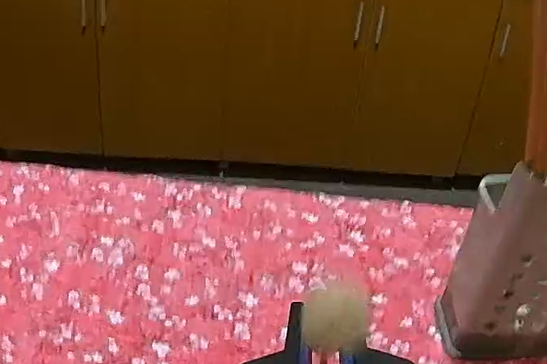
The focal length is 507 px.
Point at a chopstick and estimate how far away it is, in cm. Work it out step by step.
Location: (334, 312)
Edges: (302, 316), (371, 316)
Size in the image = 371 - 302 = 69 px
Real size ~ 1.6 cm
Depth = focal length * real size / size in the image = 507 * 1.6 / 69 = 11.8 cm
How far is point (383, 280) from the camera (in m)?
0.357
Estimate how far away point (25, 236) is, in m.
0.332
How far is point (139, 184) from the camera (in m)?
0.407
